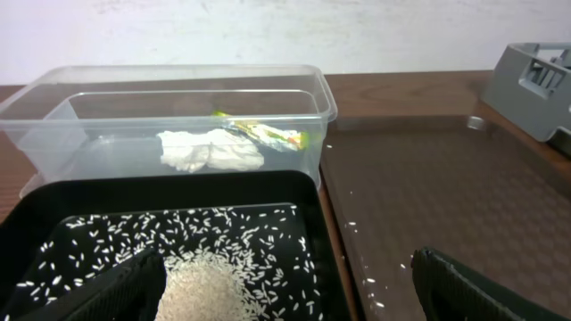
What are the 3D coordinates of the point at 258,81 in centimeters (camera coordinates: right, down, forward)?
(-3.8, -10.1, 37.0)

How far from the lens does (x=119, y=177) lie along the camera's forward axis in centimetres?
28.2

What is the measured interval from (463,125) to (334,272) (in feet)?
1.22

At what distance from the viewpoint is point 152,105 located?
38.2 cm

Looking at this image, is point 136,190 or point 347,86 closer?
point 136,190

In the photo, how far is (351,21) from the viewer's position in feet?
1.83

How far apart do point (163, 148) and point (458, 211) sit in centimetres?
31.9

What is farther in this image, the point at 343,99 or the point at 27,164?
the point at 343,99

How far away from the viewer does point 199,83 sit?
37.0cm

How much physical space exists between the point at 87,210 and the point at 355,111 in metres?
0.40

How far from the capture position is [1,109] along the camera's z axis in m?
0.26

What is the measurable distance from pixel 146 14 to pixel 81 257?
41.9 centimetres

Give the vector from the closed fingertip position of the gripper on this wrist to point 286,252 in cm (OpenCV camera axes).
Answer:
(0.0, 5.2, 17.4)

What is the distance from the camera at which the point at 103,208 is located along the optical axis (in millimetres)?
293

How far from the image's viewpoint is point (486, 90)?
536mm

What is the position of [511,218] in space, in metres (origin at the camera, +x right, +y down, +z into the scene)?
(0.245, 0.064, 0.314)

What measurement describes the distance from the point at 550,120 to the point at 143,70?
571 mm

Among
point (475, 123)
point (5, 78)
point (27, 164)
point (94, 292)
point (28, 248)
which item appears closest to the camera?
point (94, 292)

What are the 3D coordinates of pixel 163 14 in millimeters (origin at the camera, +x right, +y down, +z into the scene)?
(-216, -254, 500)

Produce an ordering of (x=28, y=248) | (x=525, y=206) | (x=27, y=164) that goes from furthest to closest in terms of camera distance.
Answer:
(x=27, y=164) > (x=525, y=206) > (x=28, y=248)

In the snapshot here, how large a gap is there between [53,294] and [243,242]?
0.512 ft

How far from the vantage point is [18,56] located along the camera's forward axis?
0.51 m

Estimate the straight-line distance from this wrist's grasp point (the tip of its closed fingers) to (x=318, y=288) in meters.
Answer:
0.17

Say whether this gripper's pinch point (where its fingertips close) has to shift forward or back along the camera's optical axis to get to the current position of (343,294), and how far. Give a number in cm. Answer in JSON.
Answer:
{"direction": "forward", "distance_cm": 11.1}

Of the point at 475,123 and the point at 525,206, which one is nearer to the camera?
the point at 525,206

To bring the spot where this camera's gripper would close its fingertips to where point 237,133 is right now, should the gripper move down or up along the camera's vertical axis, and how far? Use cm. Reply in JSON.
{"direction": "up", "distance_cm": 5.9}

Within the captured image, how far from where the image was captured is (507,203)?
33.2cm
